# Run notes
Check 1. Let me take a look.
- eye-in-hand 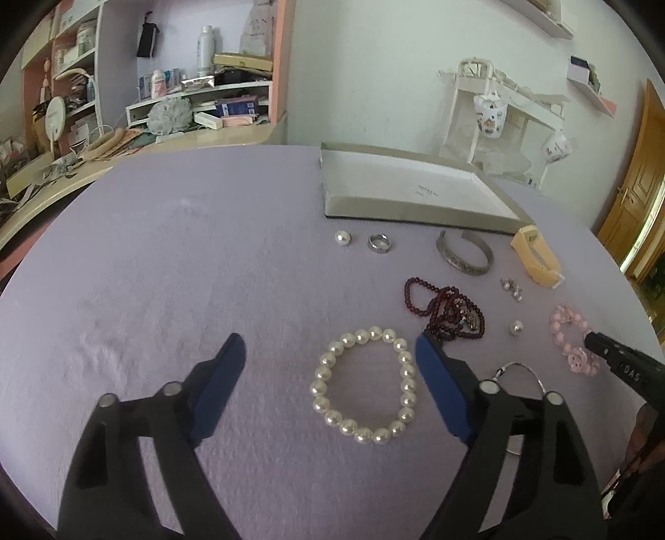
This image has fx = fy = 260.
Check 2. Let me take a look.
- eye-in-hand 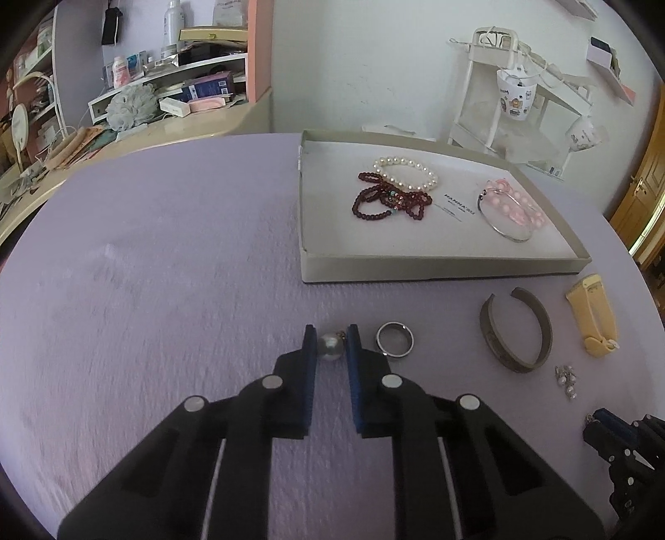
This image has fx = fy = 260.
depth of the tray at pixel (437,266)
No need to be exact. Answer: Looks like 6 in.
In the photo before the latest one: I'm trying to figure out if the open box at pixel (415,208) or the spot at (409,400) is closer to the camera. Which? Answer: The spot at (409,400) is nearer the lens.
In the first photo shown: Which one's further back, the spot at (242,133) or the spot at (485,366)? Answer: The spot at (242,133) lies farther out.
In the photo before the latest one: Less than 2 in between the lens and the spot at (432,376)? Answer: no
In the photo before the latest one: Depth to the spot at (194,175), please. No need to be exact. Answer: Roughly 12 in from the viewpoint.
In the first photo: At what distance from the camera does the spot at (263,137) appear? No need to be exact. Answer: I'd estimate 19 in.
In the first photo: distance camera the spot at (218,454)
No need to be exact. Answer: Roughly 4 in from the viewpoint.
